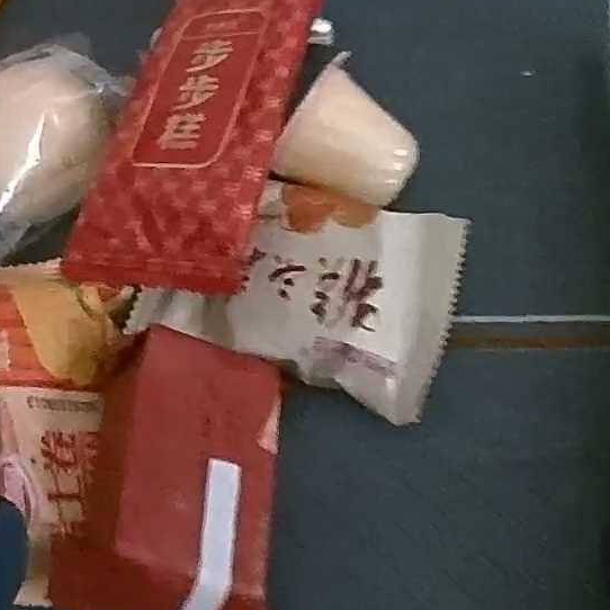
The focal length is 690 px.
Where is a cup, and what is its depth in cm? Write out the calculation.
Pixel: (347, 152)
Opposite edges: (297, 105), (408, 179)
Apparent span = √((408 - 297)² + (179 - 105)²) = 133 px
Actual span ≈ 3.9 cm
Distance from the camera = focal length · actual span / apparent span = 690 · 3.9 / 133 = 20.2 cm
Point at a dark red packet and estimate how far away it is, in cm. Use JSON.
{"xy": [184, 484], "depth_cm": 15.7}
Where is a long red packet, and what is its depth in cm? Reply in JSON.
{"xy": [200, 135], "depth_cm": 19.4}
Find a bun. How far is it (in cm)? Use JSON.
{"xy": [32, 146], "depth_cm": 20.5}
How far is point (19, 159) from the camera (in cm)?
20.4
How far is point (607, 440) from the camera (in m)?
0.176
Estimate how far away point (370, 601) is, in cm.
17.0
